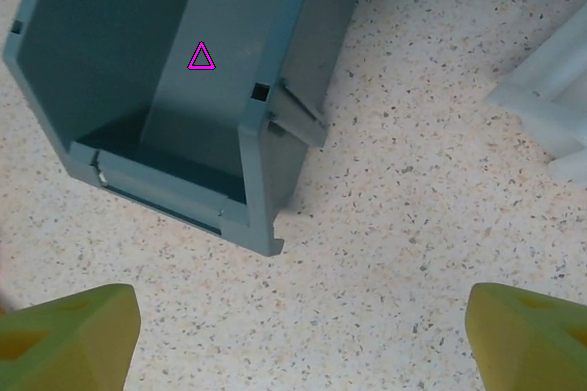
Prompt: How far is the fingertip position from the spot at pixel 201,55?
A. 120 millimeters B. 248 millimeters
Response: B

